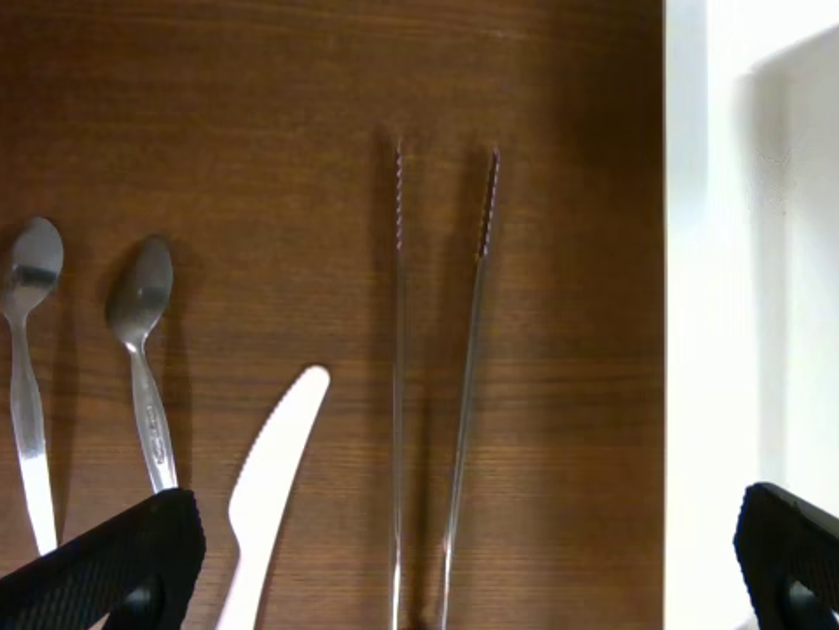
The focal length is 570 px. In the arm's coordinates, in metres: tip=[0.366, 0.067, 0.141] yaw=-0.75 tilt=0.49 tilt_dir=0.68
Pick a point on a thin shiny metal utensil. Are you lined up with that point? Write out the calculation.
Thin shiny metal utensil: pixel (23, 279)
Spot straight below the gripper: (445, 405)
Error right in the picture ~ -0.173 m
Error up in the picture ~ 0.052 m
Picture right, in the arm's axes = (cos(yaw), sin(yaw)) = (cos(-0.75), sin(-0.75)) = (0.732, -0.682)
Picture up, in the arm's axes = (-sin(yaw), cos(yaw)) = (0.682, 0.732)
Move = error right * picture right + error up * picture up = -0.173 * (0.732, -0.682) + 0.052 * (0.682, 0.732) = (-0.091, 0.156) m
Target = tip + move = (0.366, 0.067) + (-0.091, 0.156) = (0.275, 0.223) m
Distance to move = sqrt((-0.091)**2 + 0.156**2) = 0.181 m
Lined up (within 0.02 m)? 0.181 >= 0.02, so no
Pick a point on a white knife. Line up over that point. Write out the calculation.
White knife: pixel (259, 496)
Spot straight below the gripper: (445, 405)
Error right in the picture ~ -0.077 m
Error up in the picture ~ -0.038 m
Picture right, in the arm's axes = (cos(yaw), sin(yaw)) = (cos(-0.75), sin(-0.75)) = (0.732, -0.682)
Picture up, in the arm's axes = (-sin(yaw), cos(yaw)) = (0.682, 0.732)
Move = error right * picture right + error up * picture up = -0.077 * (0.732, -0.682) + (-0.038) * (0.682, 0.732) = (-0.082, 0.025) m
Target = tip + move = (0.366, 0.067) + (-0.082, 0.025) = (0.284, 0.092) m
Distance to move = sqrt((-0.082)**2 + 0.025**2) = 0.086 m
Already lined up (within 0.02 m)? 0.086 >= 0.02, so no
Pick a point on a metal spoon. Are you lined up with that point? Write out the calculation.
Metal spoon: pixel (140, 296)
Spot straight below the gripper: (445, 405)
Error right in the picture ~ -0.126 m
Error up in the picture ~ 0.045 m
Picture right, in the arm's axes = (cos(yaw), sin(yaw)) = (cos(-0.75), sin(-0.75)) = (0.732, -0.682)
Picture up, in the arm's axes = (-sin(yaw), cos(yaw)) = (0.682, 0.732)
Move = error right * picture right + error up * picture up = -0.126 * (0.732, -0.682) + 0.045 * (0.682, 0.732) = (-0.062, 0.119) m
Target = tip + move = (0.366, 0.067) + (-0.062, 0.119) = (0.304, 0.186) m
Distance to move = sqrt((-0.062)**2 + 0.119**2) = 0.134 m
Lined up (within 0.02 m)? 0.134 >= 0.02, so no
